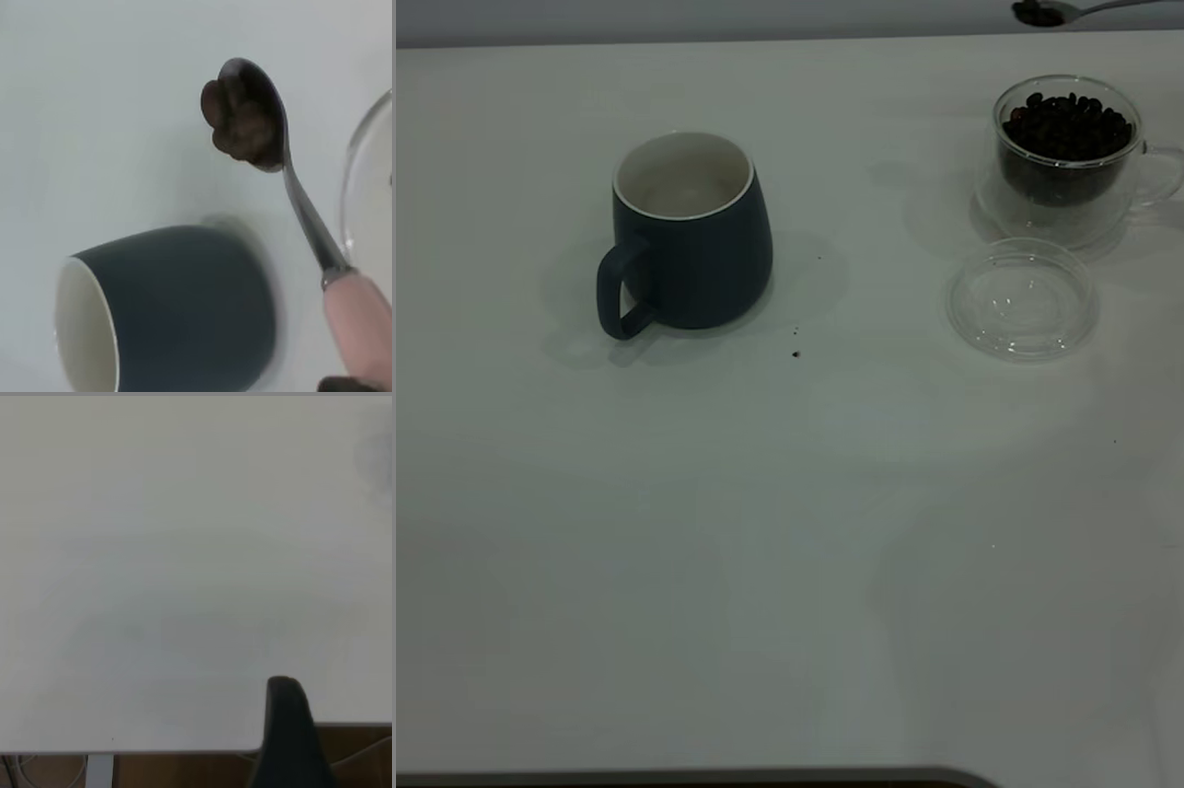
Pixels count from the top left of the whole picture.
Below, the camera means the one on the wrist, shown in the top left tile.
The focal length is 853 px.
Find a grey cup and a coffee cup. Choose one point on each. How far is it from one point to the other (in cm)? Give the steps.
Grey cup: pixel (164, 321), depth ~ 38.8 cm
Coffee cup: pixel (193, 319), depth ~ 39.4 cm
Difference across the image ~ 1.3 cm
Depth difference = 39.4 - 38.8 = 0.6 cm
Total distance = sqrt(difference across the image**2 + depth difference**2) = sqrt(1.3**2 + 0.6**2) = 1.4 cm
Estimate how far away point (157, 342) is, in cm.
38.6
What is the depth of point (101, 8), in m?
0.548
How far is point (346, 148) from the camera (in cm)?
36.0
